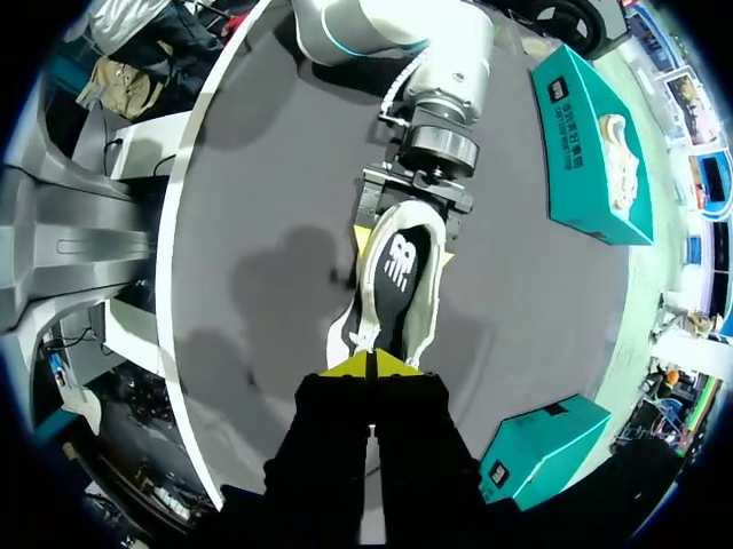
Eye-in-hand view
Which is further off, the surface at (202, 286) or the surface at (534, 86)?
surface at (534, 86)
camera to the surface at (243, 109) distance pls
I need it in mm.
287
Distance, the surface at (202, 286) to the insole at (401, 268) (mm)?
284
